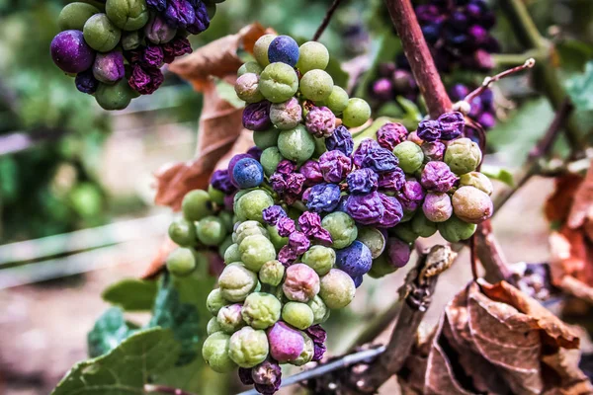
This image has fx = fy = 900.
Before I do anything, I need to know how wide the thin branch @ (x=537, y=153) is. (in cm) Number only. 0.5
depth from camera for the curled dry leaf @ (x=212, y=115)
(in cm) Number only. 33.6
